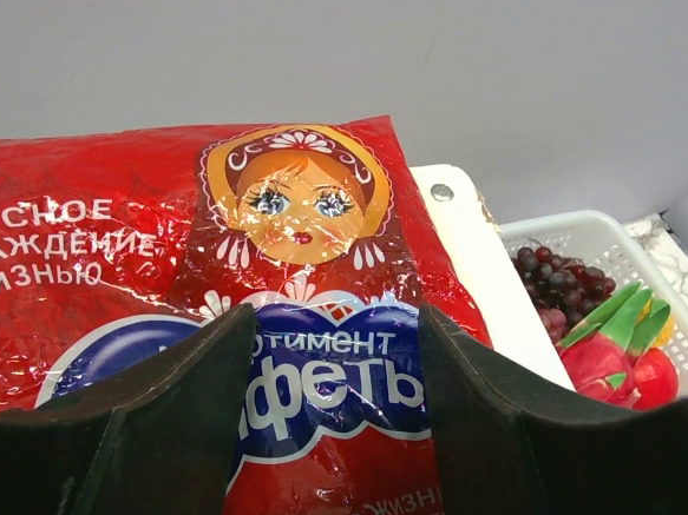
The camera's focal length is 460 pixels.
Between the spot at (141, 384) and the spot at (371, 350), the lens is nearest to the spot at (141, 384).
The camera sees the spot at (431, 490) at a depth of 13 cm.
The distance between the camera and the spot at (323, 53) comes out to 32 cm.
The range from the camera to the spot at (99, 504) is 6 cm.
